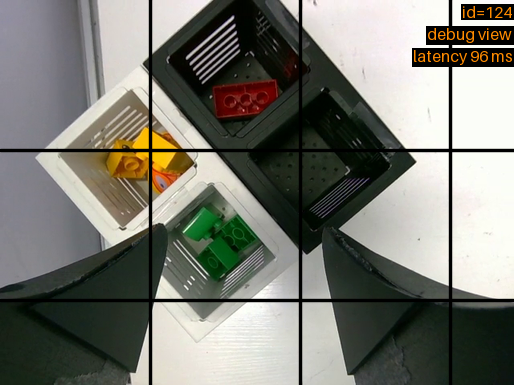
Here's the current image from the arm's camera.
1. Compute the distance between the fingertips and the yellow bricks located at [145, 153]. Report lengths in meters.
The yellow bricks located at [145, 153] are located 0.131 meters from the end effector's fingertips.
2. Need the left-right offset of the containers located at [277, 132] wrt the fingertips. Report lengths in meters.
Lining my fingers up with the containers located at [277, 132] takes a sideways move of 0.021 meters right.
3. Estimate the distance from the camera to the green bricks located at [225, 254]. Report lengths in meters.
Relative to the camera, the green bricks located at [225, 254] sit at a depth of 0.309 meters.
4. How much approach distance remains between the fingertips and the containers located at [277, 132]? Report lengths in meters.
The forward distance from the fingertips along the approach axis to the containers located at [277, 132] is 0.110 meters.
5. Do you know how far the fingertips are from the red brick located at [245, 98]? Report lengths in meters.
The red brick located at [245, 98] sits 0.205 meters from the gripper's fingertips.
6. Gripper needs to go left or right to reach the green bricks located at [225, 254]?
To grasp the green bricks located at [225, 254], the jaws have to slide left.
